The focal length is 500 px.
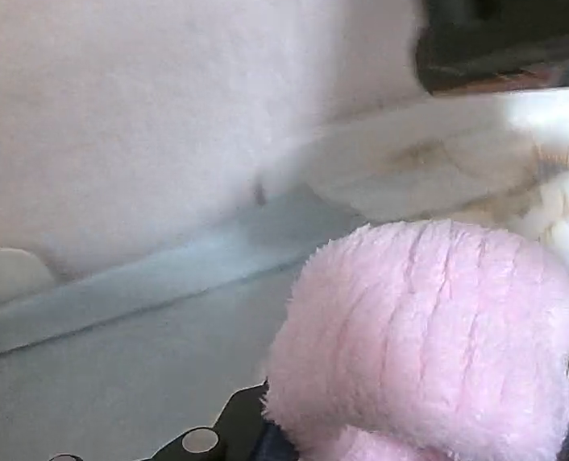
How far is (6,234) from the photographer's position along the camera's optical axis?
21.4 centimetres

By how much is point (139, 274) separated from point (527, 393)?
0.19m

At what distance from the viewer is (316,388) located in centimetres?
8.7

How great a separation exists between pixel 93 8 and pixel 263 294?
5.60 inches

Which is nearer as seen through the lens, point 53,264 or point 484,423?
point 484,423

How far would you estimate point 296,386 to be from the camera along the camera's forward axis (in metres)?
0.09

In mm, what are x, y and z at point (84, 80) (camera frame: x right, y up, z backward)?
(-85, 60, -185)

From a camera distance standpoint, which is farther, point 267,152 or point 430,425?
point 267,152

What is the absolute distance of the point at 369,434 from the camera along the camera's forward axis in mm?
93

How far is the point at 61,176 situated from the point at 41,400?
100mm

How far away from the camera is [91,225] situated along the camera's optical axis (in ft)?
0.77

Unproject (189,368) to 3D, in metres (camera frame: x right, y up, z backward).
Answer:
(-0.042, -0.057, -0.204)

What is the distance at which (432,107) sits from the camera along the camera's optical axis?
257 mm

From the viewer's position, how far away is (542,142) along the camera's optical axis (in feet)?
0.84

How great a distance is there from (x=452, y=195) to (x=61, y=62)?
0.20m

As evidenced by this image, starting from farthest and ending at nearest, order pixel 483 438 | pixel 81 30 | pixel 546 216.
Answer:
pixel 546 216
pixel 81 30
pixel 483 438

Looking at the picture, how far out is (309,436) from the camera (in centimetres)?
9.2

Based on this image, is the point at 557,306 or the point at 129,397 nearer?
the point at 557,306

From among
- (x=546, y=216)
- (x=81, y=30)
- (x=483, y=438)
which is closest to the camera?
(x=483, y=438)

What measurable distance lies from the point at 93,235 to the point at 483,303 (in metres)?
0.20

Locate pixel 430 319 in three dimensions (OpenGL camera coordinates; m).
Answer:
(0.026, -0.016, -0.085)

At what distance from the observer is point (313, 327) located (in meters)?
0.09

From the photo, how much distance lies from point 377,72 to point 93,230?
16.3 cm
